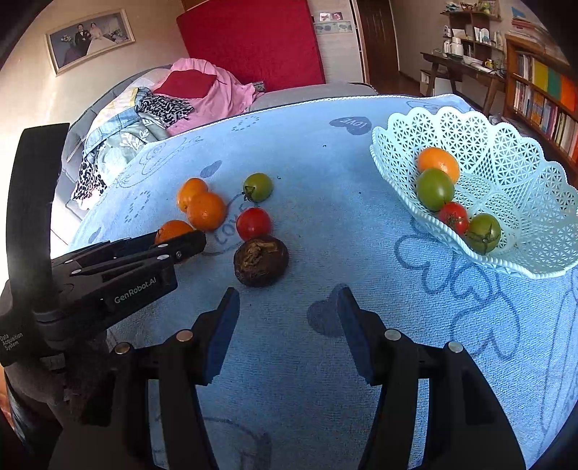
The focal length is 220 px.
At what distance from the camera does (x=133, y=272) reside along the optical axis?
0.085m

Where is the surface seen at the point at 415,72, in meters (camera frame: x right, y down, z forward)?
(2.279, -2.892, 2.593)

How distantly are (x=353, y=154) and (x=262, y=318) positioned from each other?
201mm

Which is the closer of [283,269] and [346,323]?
[346,323]

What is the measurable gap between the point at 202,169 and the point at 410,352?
1.039ft

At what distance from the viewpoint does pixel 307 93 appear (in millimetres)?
1578

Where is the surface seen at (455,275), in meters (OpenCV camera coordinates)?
(0.120, 0.027, 0.123)

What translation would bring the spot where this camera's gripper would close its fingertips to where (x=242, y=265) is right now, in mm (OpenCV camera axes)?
(-32, -17, 22)

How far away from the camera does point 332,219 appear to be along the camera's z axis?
184 mm

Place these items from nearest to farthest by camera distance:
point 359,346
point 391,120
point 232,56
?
point 359,346 < point 391,120 < point 232,56

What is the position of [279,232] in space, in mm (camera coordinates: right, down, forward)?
(-6, -4, 189)

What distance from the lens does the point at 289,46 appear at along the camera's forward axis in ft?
6.502

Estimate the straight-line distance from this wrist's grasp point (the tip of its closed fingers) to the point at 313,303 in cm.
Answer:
2.3

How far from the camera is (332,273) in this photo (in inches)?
6.04

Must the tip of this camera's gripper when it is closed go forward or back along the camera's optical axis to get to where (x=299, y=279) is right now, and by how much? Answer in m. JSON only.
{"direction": "forward", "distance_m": 0.028}

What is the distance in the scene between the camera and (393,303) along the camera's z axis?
0.127 m

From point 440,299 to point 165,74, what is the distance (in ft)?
7.758

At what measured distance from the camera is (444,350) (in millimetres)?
60

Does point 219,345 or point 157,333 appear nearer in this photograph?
point 219,345

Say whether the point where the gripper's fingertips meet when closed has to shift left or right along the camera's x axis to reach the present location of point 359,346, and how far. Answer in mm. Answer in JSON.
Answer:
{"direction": "right", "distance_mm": 28}

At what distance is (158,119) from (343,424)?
1284mm

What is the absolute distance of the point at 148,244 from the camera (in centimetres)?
16.7

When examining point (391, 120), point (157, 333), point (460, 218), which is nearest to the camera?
point (460, 218)

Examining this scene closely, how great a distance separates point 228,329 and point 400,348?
0.074 m

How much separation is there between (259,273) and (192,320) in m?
0.068

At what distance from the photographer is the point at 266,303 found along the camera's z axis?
0.492 feet
